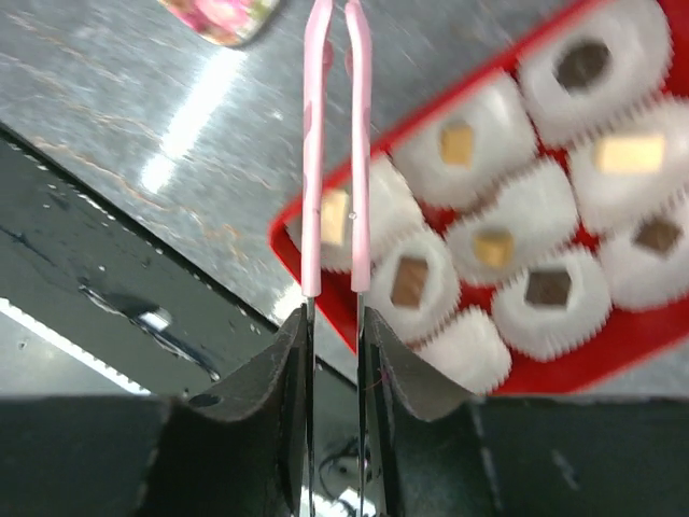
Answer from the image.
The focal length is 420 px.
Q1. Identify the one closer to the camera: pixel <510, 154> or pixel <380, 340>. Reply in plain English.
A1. Pixel <380, 340>, I think.

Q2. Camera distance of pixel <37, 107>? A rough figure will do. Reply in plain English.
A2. 0.28 m from the camera.

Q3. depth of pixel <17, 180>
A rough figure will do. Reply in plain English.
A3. 0.29 m from the camera.

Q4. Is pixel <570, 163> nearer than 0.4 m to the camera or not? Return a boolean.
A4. True

